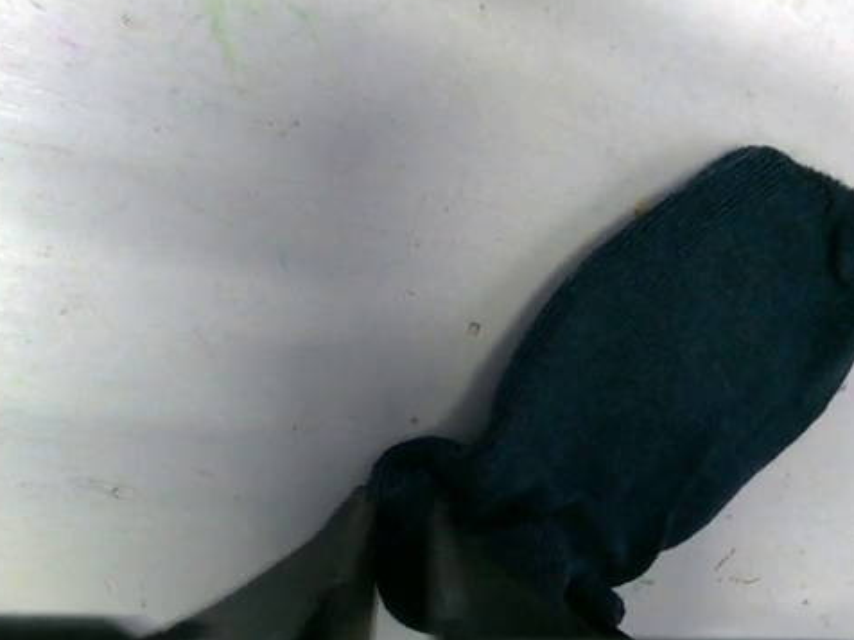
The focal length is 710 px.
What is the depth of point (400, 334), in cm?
13.9
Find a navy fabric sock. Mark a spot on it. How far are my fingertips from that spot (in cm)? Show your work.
Where the fingertips would meet: pixel (403, 504), depth ~ 14.9 cm
Navy fabric sock: pixel (707, 334), depth ~ 16.2 cm
Ahead = object depth - fingertip depth = 16.2 - 14.9 = 1.3 cm
Right of the fingertips ~ 7.0 cm
Down from the fingertips ~ -3.8 cm
Straight-line distance = sqrt(ahead**2 + right**2 + down**2) = sqrt(1.3**2 + 7.0**2 + (-3.8)**2) = 8.1 cm
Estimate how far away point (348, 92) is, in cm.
11.6
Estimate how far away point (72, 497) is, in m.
0.127
